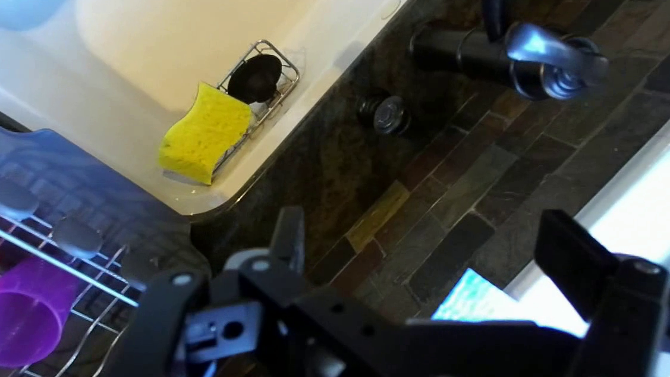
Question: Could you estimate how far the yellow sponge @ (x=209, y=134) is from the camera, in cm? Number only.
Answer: 53.9

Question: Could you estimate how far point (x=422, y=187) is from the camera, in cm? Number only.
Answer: 51.0

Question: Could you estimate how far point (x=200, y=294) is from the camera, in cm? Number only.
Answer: 10.4

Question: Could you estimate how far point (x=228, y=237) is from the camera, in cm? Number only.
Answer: 53.2

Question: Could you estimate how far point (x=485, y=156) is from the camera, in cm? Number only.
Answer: 46.3

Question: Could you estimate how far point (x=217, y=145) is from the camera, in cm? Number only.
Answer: 54.5

